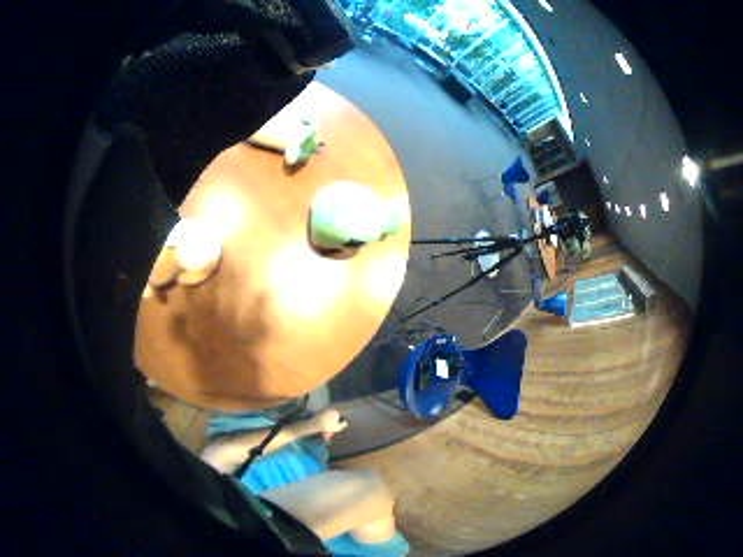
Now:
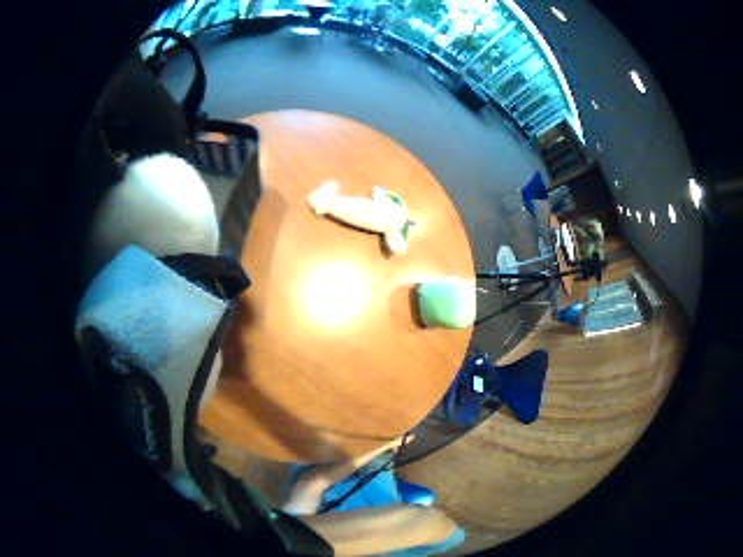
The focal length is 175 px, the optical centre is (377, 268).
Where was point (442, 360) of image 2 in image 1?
[351, 302]
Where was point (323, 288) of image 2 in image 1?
[218, 197]
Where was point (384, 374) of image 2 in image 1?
[263, 298]
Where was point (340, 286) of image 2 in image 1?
[232, 196]
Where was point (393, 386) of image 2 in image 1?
[274, 318]
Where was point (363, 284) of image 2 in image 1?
[256, 196]
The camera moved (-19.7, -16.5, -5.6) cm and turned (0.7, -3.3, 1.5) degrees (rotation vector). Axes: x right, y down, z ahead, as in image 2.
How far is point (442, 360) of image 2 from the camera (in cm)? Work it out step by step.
Match in image 1: (351, 302)
Lens distortion: too large to triangulate
Estimated depth ≈ 40.2 cm
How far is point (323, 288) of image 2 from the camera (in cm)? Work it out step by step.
Match in image 1: (218, 197)
Lens distortion: too large to triangulate
Estimated depth ≈ 31.9 cm
